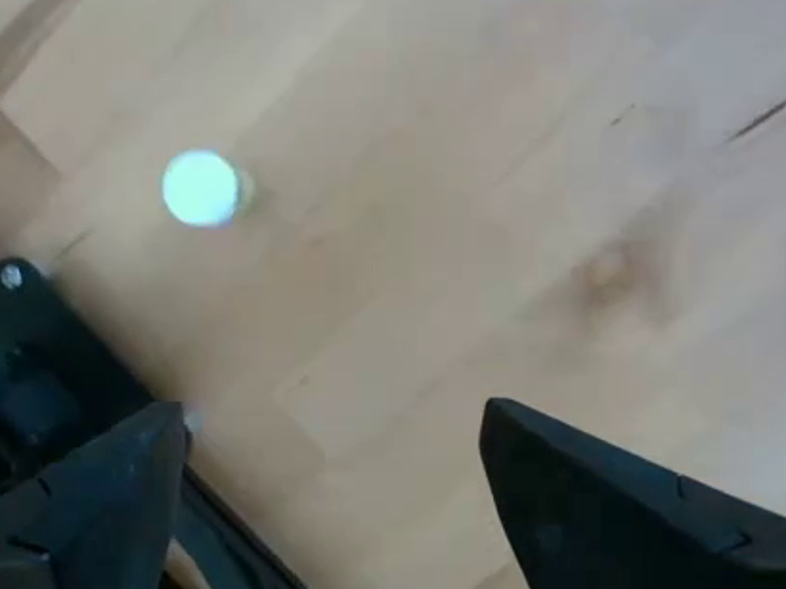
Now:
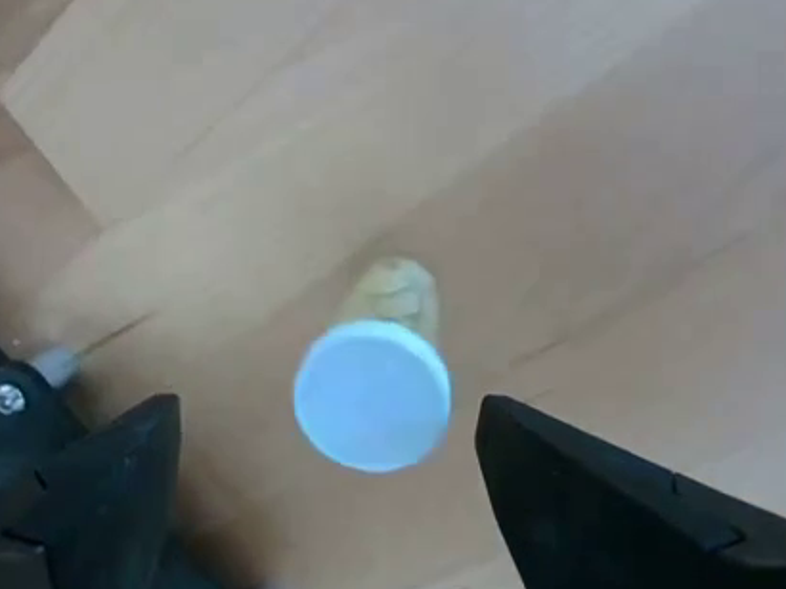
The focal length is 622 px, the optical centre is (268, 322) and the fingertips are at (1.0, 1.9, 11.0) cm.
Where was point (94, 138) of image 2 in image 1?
[56, 125]
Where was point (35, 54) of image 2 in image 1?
[22, 77]
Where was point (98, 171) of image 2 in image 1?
[59, 144]
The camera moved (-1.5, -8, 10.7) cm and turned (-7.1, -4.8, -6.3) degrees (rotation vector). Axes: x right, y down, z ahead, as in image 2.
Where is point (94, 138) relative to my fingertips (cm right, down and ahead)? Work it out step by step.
Match in image 1: (56, 125)
Lens distortion: small
With the camera's turn undone = (56, 125) rotated by (7.1, 4.8, 6.3) degrees = (131, 22)
Disparity in y = 22 − 138 = -116 px
Pixels from centre = 22 − 322 = -300 px
Depth = (focal length × move down − pixels from centre × move ahead) ÷ disparity = (622 × (-8) − (-300) × 10.7) ÷ (-116) = (-4976 − (-3210)) ÷ (-116) = -1766 ÷ (-116) = 15.2 cm
Right of the camera = (x − centre x) × depth ÷ focal length = (94 − 268) × 15.2 ÷ 622 = -4.3 cm
Down from the camera = (y − centre y) × depth ÷ focal length = (138 − 322) × 15.2 ÷ 622 = -4.5 cm
Offset = (right, down, depth) − fingertips = (-4.3, -4.5, 15.2) − (1.0, 1.9, 11.0) = (-5.3, -6.4, 4.2) cm
Is that point where the fingertips would close? no
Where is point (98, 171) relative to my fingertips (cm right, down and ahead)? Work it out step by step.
Match in image 1: (59, 144)
Lens distortion: small
With the camera's turn undone = (59, 144) rotated by (7.1, 4.8, 6.3) degrees = (133, 43)
Disparity in y = 43 − 171 = -128 px
Pixels from centre = 43 − 322 = -279 px
Depth = (focal length × move down − pixels from centre × move ahead) ÷ disparity = (622 × (-8) − (-279) × 10.7) ÷ (-128) = (-4976 − (-2985.3)) ÷ (-128) = -1990.7 ÷ (-128) = 15.6 cm
Right of the camera = (x − centre x) × depth ÷ focal length = (98 − 268) × 15.6 ÷ 622 = -4.3 cm
Down from the camera = (y − centre y) × depth ÷ focal length = (171 − 322) × 15.6 ÷ 622 = -3.8 cm
Offset = (right, down, depth) − fingertips = (-4.3, -3.8, 15.6) − (1.0, 1.9, 11.0) = (-5.3, -5.7, 4.6) cm
Is that point where the fingertips would close? no
